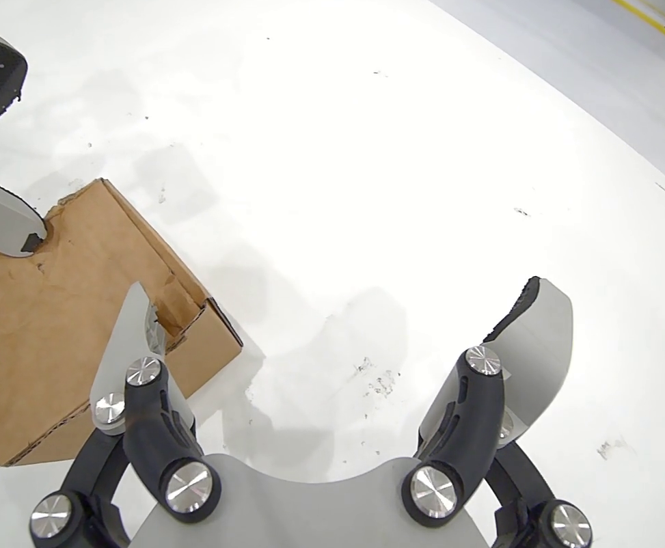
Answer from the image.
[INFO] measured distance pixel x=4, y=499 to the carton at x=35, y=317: 11.6 centimetres
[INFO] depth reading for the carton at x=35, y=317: 12.4 centimetres
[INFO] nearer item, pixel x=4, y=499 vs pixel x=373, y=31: Pixel x=4, y=499
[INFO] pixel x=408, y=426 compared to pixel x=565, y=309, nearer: Pixel x=565, y=309
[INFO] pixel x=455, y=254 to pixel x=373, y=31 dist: 25.7 centimetres
